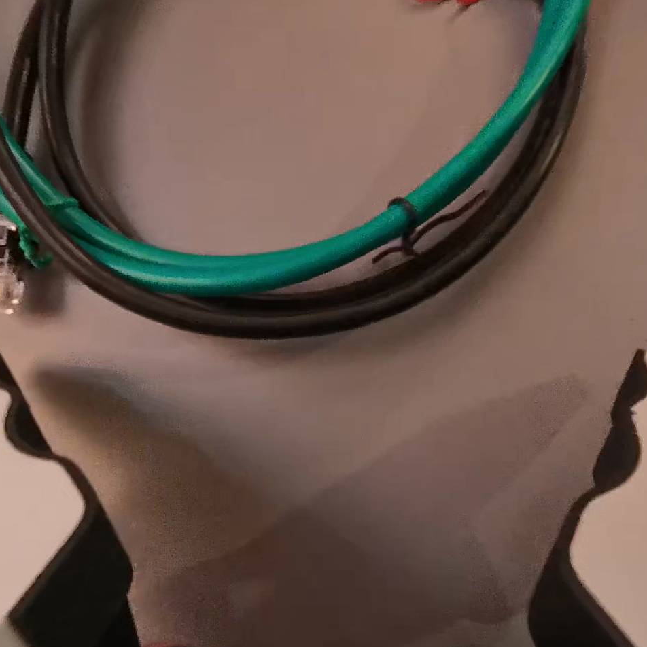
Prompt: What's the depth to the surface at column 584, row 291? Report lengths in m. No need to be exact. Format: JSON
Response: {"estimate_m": 0.14}

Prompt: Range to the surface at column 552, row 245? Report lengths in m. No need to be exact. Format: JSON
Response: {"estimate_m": 0.14}

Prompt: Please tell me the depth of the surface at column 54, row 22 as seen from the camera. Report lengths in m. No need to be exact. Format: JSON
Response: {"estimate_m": 0.14}

